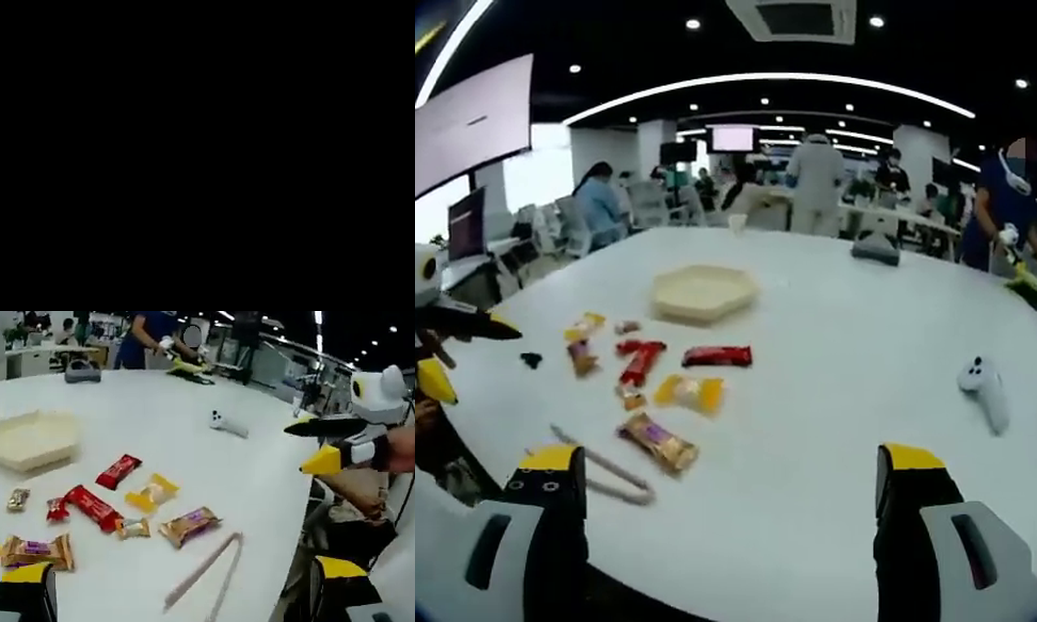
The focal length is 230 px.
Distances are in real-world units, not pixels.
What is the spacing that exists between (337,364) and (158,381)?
17.180ft

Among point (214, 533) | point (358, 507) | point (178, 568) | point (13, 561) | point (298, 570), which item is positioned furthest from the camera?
point (298, 570)

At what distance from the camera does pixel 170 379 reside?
1.26m

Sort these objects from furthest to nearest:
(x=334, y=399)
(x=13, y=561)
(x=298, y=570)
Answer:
(x=334, y=399) > (x=298, y=570) > (x=13, y=561)

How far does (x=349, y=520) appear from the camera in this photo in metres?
0.84

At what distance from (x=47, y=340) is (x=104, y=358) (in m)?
1.35

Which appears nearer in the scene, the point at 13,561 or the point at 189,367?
the point at 13,561

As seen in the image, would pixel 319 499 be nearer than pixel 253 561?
No

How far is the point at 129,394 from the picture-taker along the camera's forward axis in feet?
2.57

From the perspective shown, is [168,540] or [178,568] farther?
[168,540]

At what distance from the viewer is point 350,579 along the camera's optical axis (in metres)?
0.08

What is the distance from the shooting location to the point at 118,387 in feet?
2.73

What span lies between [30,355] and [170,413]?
249.1 cm

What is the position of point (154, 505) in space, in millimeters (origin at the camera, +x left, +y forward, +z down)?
(73, 302, 54)

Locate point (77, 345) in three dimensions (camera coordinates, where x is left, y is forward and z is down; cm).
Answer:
(229.7, 315.9, -221.0)

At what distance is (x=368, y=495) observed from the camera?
2.796 ft

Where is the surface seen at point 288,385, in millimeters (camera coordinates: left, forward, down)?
(-2039, 5061, -1937)

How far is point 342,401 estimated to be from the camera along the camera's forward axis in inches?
179.19

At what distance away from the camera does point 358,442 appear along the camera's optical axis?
0.714 ft

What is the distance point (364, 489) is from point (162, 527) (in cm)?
100.6

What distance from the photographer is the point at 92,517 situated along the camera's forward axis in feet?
0.81

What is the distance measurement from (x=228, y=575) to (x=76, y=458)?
0.31 meters

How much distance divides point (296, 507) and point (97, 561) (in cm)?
35.5
